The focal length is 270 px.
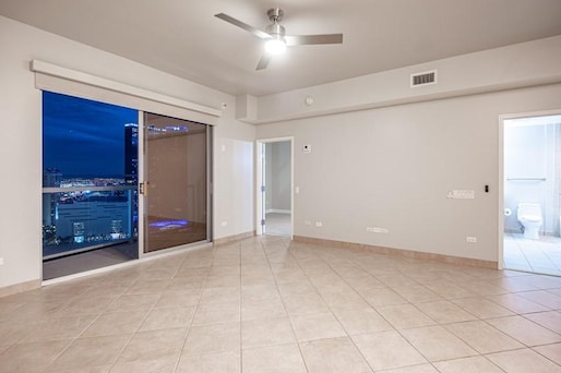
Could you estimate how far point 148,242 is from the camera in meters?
4.52

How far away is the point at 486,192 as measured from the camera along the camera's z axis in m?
3.75

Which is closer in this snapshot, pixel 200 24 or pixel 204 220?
pixel 200 24

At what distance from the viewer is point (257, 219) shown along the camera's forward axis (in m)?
6.34

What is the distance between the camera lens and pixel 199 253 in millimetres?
4876

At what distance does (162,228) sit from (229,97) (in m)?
2.88

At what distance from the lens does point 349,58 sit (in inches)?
152

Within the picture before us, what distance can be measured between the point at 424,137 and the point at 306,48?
2332 mm

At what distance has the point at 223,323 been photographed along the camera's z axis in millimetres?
2465

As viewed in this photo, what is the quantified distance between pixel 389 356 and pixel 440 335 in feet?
1.88

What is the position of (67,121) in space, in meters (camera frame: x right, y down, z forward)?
(-4.23, -1.30, 5.78)

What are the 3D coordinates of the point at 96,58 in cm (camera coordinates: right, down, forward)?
(-241, -170, 380)

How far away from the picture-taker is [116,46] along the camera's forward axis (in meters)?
3.73

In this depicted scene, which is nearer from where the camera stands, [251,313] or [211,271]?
[251,313]

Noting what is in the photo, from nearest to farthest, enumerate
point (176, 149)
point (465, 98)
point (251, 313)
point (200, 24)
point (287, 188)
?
point (251, 313) < point (200, 24) < point (465, 98) < point (176, 149) < point (287, 188)

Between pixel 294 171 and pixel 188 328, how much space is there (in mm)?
3936

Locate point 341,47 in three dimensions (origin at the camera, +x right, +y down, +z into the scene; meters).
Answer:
(0.81, -1.83, 3.55)

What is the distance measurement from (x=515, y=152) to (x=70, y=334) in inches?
338

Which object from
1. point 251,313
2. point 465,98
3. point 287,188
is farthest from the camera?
point 287,188

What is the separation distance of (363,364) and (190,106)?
14.7 ft

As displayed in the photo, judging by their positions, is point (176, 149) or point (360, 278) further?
point (176, 149)

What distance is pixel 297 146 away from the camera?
578 cm

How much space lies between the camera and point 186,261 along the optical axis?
14.5 feet
